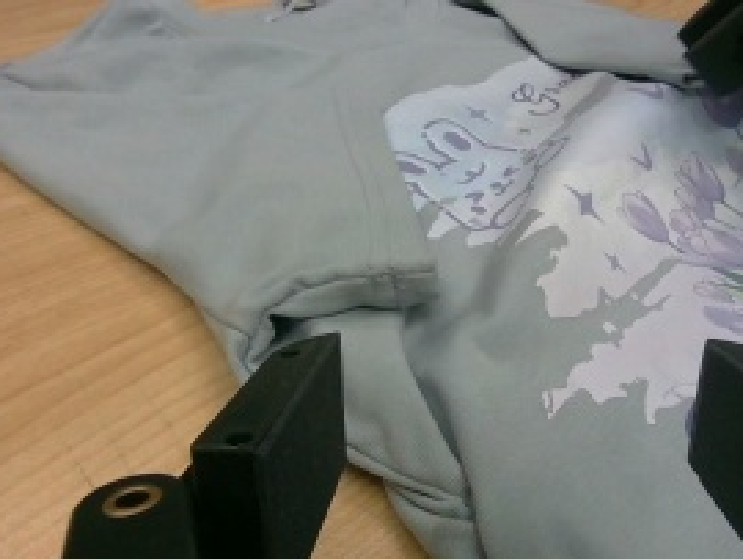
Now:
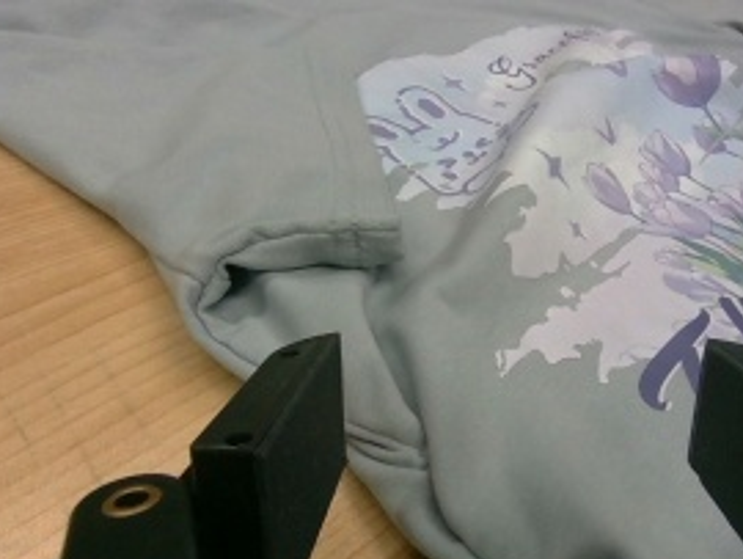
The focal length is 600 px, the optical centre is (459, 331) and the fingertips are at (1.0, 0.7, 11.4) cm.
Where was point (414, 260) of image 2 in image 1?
[450, 299]
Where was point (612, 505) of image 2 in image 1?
[663, 552]
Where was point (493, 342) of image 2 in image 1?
[539, 383]
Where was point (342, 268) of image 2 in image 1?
[381, 310]
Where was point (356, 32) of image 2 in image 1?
[379, 67]
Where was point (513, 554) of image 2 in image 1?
out of view
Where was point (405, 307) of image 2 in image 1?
[446, 351]
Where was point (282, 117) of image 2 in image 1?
[313, 159]
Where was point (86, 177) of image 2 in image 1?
[133, 231]
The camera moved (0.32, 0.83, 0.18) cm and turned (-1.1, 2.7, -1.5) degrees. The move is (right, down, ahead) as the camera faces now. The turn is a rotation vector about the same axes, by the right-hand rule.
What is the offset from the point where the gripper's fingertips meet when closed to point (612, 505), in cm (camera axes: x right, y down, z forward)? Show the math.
Match in image 1: (663, 552)
Lens distortion: small
With the camera's turn undone = (663, 552) rotated by (1.1, -2.7, 1.5) degrees = (625, 541)
Parallax in y = 541 − 505 = 36 px
Pixels from centre = 541 − 331 = 210 px
Depth = (focal length × move down − pixels from centre × move ahead) ÷ parallax = (600 × 0.83 − 210 × 0.18) ÷ 36 = (498 − 37.8) ÷ 36 = 460.2 ÷ 36 = 12.8 cm
Right of the camera = (x − centre x) × depth ÷ focal length = (612 − 459) × 12.8 ÷ 600 = 3.3 cm
Down from the camera = (y − centre y) × depth ÷ focal length = (505 − 331) × 12.8 ÷ 600 = 3.7 cm
Offset = (right, down, depth) − fingertips = (3.3, 3.7, 12.8) − (1.0, 0.7, 11.4) = (2.3, 3.0, 1.4) cm
If I closed now, would that point be between the fingertips? no
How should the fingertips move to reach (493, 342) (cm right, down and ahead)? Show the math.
Match in image 1: (539, 383)
Lens distortion: small
With the camera's turn undone = (539, 383) rotated by (1.1, -2.7, 1.5) degrees = (509, 373)
Parallax in y = 373 − 342 = 31 px
Pixels from centre = 373 − 331 = 42 px
Depth = (focal length × move down − pixels from centre × move ahead) ÷ parallax = (600 × 0.83 − 42 × 0.18) ÷ 31 = (498 − 7.56) ÷ 31 = 490.44 ÷ 31 = 15.8 cm
Right of the camera = (x − centre x) × depth ÷ focal length = (493 − 459) × 15.8 ÷ 600 = 0.9 cm
Down from the camera = (y − centre y) × depth ÷ focal length = (342 − 331) × 15.8 ÷ 600 = 0.3 cm
Offset = (right, down, depth) − fingertips = (0.9, 0.3, 15.8) − (1.0, 0.7, 11.4) = (-0.1, -0.4, 4.4) cm
If I closed now, would that point be between the fingertips? no
